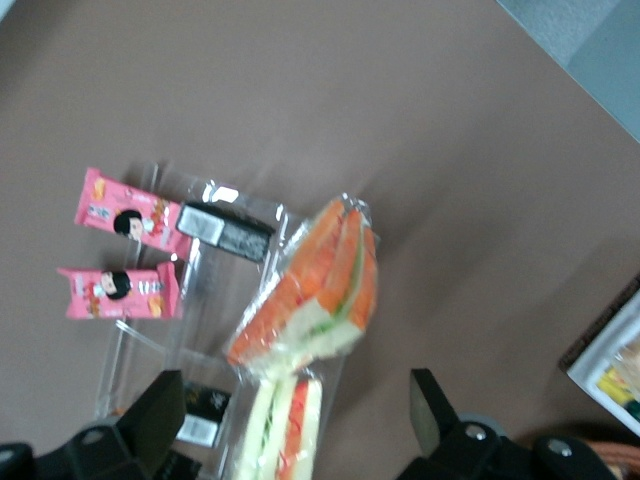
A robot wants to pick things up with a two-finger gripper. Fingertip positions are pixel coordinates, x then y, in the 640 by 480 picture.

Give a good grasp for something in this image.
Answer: [[112, 249], [120, 323]]

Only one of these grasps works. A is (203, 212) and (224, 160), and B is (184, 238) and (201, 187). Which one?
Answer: B

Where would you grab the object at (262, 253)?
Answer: [[222, 255], [242, 200]]

